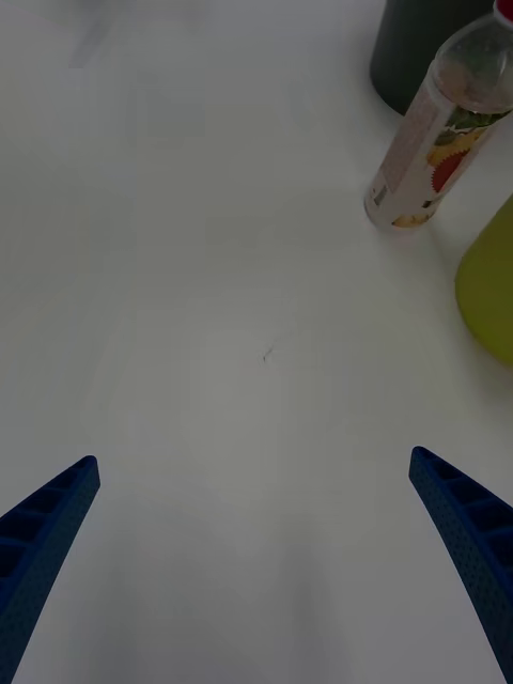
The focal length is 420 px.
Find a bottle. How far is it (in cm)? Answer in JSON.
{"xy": [440, 134], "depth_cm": 30.7}
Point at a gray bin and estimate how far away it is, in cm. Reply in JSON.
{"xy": [420, 48], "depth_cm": 41.1}
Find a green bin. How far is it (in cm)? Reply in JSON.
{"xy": [491, 290], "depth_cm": 34.4}
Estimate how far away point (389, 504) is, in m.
0.325
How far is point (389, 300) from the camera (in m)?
0.388
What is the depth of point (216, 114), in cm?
44.3
